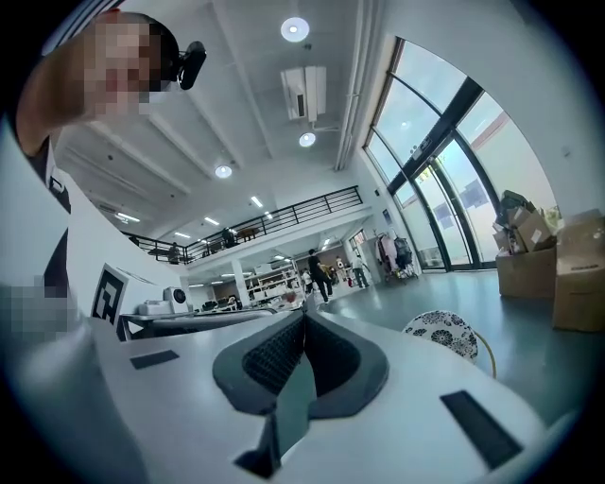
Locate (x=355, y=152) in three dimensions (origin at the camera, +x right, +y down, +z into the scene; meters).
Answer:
(1.802, -3.052, 4.356)

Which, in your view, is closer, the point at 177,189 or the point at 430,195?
the point at 430,195

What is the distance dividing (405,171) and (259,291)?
5.671 m

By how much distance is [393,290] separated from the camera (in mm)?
3078

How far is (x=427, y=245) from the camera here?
2.996 metres

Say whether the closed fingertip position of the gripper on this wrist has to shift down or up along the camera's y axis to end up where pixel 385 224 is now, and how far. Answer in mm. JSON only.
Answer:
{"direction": "up", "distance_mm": 555}

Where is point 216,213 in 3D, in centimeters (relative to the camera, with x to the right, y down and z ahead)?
(-441.1, -135.3, 641.8)

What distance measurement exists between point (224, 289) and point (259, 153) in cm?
732.2

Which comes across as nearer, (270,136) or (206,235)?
(270,136)

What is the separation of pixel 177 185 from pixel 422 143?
8144 mm

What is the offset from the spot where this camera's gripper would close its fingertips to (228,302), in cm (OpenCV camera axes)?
(-418.7, 337.4, 688.0)

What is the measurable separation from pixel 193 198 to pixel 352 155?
701.1 cm

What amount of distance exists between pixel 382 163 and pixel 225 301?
9.634m

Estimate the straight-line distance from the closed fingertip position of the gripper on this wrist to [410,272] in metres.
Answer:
4.162

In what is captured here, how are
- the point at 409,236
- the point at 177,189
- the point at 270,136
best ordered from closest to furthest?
1. the point at 409,236
2. the point at 270,136
3. the point at 177,189

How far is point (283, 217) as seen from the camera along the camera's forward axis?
5287 mm

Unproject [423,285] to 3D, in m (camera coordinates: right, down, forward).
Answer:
(2.610, 0.979, 2.493)

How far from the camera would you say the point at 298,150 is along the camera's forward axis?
5.235m

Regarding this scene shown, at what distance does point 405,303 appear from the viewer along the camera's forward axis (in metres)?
2.128

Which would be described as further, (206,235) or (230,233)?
(206,235)

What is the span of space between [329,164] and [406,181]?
3.335 m

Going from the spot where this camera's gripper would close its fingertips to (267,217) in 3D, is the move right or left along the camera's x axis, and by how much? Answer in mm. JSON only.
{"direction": "left", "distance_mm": 1454}

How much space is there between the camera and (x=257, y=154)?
5.007 metres

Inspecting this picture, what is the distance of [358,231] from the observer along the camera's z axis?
6.565m

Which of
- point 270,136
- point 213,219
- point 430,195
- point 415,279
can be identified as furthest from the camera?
point 213,219

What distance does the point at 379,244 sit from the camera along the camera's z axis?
12.853ft

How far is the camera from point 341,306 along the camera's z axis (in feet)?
11.254
